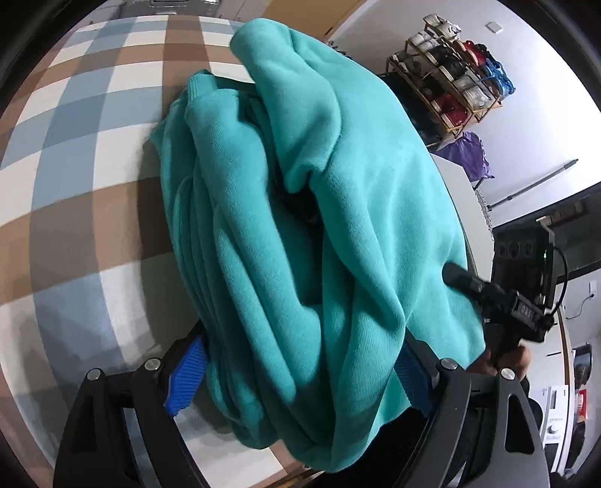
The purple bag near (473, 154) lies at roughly 0.82 m from the camera.
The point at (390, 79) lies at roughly 1.06 m from the camera.
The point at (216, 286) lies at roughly 0.09 m from the camera.
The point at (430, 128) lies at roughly 1.02 m from the camera.
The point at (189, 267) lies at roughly 0.10 m from the camera.
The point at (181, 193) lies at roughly 0.10 m from the camera.
